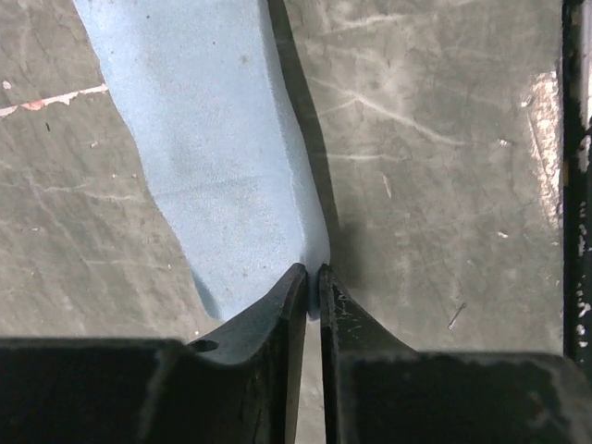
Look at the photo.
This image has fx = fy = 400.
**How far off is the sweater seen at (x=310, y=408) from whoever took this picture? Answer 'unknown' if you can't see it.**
unknown

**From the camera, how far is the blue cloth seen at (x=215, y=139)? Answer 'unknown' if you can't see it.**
Close to 14.4 cm.

